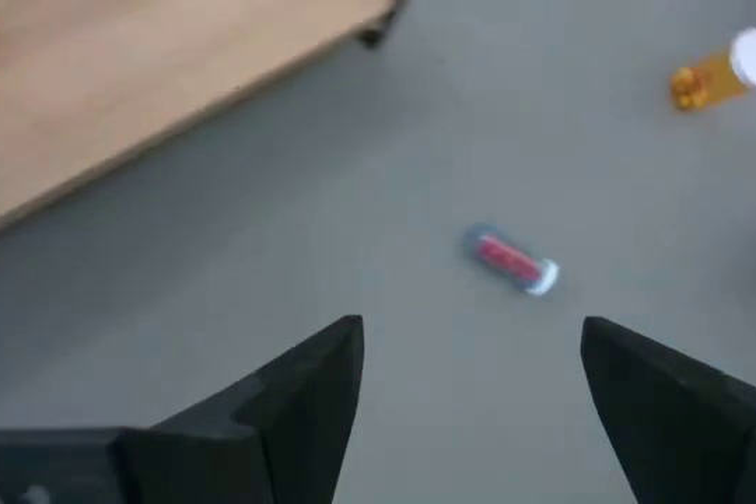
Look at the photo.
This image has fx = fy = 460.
Q: The orange bottle at (723, 73): nearer than 20 cm to the end effector's fingertips?
1. No
2. Yes
A: 1
Q: Advance the TCP 13 cm along its approach direction: would it remain short of the red bottle at (514, 262)?
1. Yes
2. No
A: 1
Q: Would the gripper have to move left or right to meet the red bottle at (514, 262)?
1. left
2. right
A: 2
